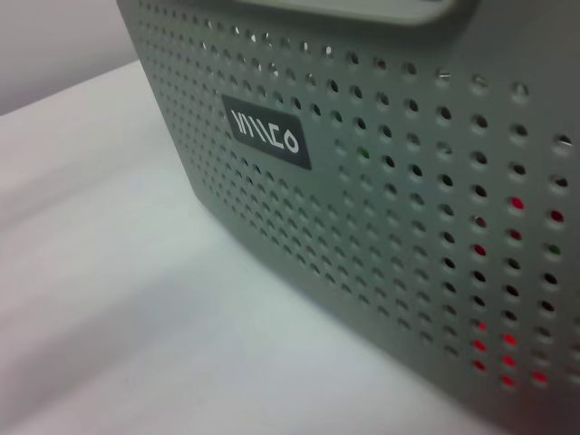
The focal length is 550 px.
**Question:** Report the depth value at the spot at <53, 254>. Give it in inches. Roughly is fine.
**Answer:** 14 in from the camera.

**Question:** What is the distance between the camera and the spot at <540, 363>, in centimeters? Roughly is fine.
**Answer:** Close to 16 cm.

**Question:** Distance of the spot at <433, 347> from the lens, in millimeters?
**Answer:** Approximately 204 mm.

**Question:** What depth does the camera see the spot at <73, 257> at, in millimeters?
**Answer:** Close to 356 mm.

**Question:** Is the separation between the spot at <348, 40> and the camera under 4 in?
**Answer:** no

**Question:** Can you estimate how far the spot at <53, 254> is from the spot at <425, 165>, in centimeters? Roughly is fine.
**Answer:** 29 cm or so.

